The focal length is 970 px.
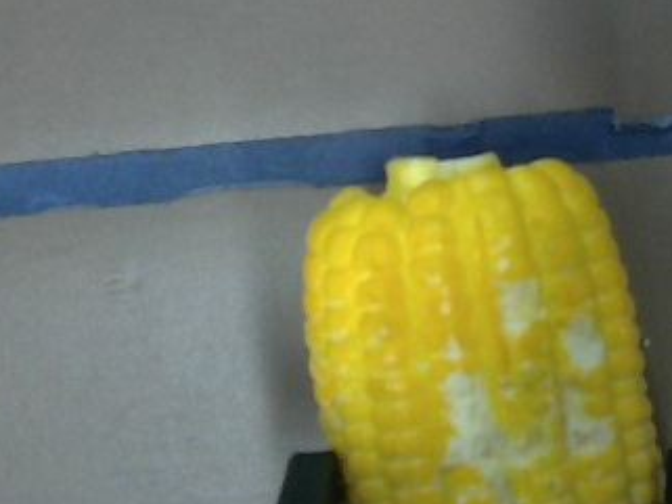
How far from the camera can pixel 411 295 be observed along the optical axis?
0.137 m

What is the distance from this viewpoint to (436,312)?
13.6cm

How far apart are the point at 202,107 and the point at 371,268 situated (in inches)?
2.39

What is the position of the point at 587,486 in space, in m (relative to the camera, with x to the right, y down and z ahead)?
(0.034, 0.032, 0.133)

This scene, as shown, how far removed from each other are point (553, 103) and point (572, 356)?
6.0 cm

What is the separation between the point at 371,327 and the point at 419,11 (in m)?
0.068

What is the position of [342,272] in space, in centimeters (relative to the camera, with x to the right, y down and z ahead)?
(0.1, 0.3, 14.4)

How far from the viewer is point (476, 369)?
0.134m

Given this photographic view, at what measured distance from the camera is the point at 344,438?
145 millimetres

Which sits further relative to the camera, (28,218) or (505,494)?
(28,218)

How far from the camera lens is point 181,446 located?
18.9 cm

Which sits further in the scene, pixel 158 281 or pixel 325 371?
pixel 158 281

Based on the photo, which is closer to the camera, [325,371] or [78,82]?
[325,371]

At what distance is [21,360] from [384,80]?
0.086m

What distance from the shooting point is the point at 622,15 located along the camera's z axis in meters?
0.173

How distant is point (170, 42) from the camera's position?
0.184 meters

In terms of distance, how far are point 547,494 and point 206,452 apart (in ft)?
0.252

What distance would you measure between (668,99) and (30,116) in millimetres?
120

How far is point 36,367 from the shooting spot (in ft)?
0.627

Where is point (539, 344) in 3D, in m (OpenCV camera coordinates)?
(0.028, 0.013, 0.133)

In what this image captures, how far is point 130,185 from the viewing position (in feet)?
0.611
